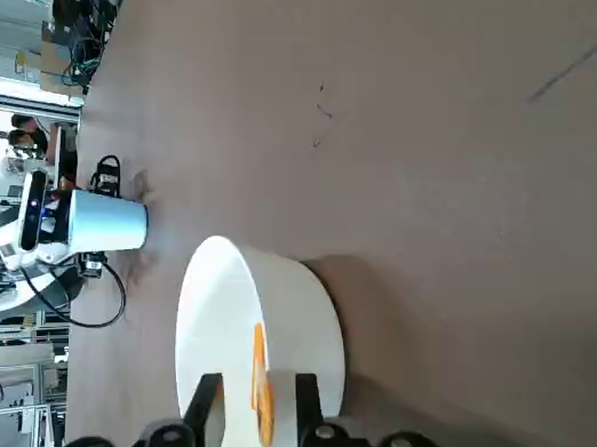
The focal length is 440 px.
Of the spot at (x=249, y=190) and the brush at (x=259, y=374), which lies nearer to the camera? the brush at (x=259, y=374)
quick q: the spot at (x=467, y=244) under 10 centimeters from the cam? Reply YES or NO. NO
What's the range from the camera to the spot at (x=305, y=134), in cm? 24 centimeters
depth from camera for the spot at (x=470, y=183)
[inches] 6 inches
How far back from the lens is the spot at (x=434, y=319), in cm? 16 centimeters
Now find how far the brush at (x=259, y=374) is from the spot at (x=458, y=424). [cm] 7 centimeters
